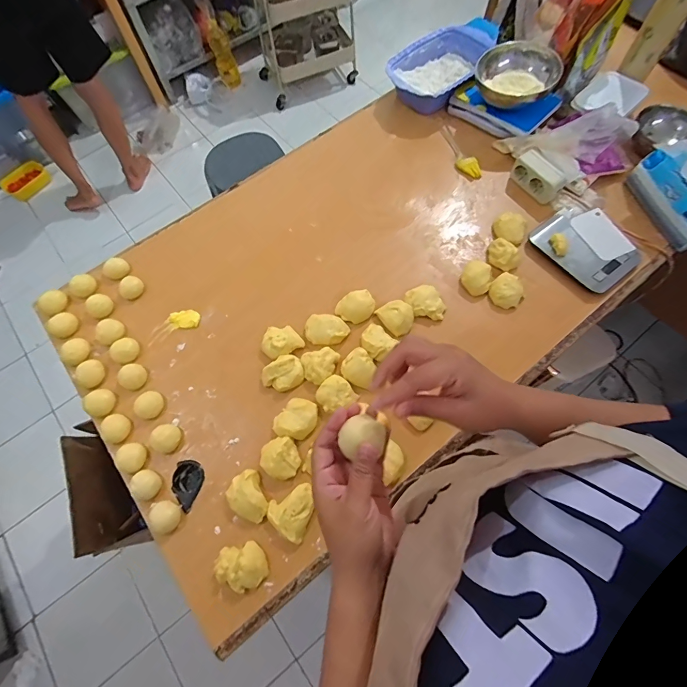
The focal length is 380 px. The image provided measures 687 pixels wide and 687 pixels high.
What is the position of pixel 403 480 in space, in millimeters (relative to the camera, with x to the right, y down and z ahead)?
(94, 215, 594)

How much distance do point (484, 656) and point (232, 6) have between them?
2.818 m

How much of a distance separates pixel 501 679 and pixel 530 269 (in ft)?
2.276

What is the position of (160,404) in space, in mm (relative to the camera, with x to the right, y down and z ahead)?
(-323, 107, 668)

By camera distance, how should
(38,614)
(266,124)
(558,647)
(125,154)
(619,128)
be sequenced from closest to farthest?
(558,647) < (619,128) < (38,614) < (125,154) < (266,124)

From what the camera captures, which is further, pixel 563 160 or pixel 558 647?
pixel 563 160

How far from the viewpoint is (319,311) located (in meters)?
0.750

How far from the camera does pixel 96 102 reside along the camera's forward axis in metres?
1.581

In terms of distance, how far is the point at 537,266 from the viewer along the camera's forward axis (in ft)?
2.426

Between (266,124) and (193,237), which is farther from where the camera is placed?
(266,124)

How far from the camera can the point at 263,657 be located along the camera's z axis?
1.233m

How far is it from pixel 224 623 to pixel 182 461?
0.245 meters

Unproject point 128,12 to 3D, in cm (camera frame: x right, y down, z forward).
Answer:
(-99.3, -152.6, 174.6)

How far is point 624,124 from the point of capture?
74.4 cm

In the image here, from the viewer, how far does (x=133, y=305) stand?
755 millimetres

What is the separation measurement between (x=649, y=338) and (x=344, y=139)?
1.230 m

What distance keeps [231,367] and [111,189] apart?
192.7cm

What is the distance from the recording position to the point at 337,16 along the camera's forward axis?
76.82 inches

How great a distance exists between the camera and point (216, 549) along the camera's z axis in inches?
22.59

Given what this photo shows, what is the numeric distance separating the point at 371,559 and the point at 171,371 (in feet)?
1.751

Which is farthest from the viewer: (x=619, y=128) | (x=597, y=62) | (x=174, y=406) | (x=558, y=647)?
(x=597, y=62)

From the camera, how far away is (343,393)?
64.0cm
